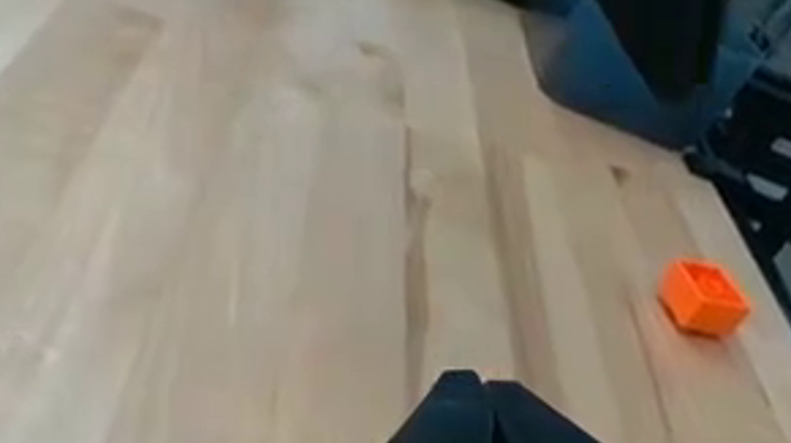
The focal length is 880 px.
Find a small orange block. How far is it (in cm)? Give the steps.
Pixel: (702, 297)
Edge pixels: (660, 290), (749, 305)
Size in pixels = sqrt((749 - 660)**2 + (305 - 290)**2) = 90 px
Real size ~ 4.4 cm
Distance from the camera = focal length * real size / size in pixels = 880 * 4.4 / 90 = 43.0 cm
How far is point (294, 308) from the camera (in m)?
0.338
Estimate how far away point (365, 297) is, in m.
0.360
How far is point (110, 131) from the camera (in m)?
0.379
